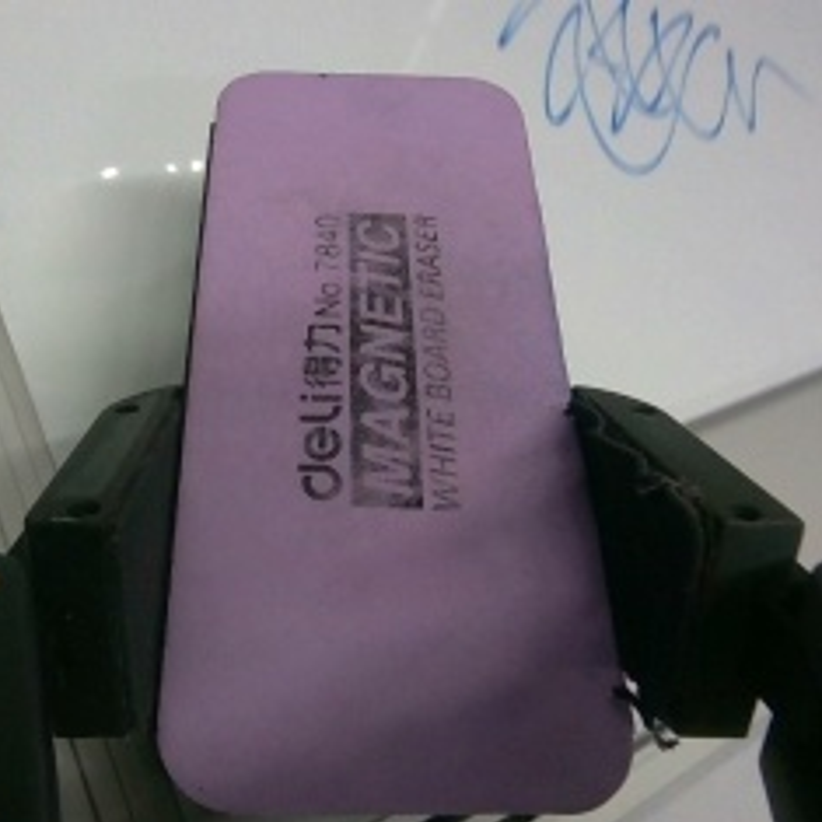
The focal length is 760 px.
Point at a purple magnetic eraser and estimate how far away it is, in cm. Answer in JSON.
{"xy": [393, 673], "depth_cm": 8.0}
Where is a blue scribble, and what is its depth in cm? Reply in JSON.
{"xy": [652, 78], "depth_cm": 23.1}
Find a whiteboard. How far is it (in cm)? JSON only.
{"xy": [774, 236], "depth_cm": 21.1}
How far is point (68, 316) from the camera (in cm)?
13.8
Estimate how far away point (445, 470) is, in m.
0.089
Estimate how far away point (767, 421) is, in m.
0.176
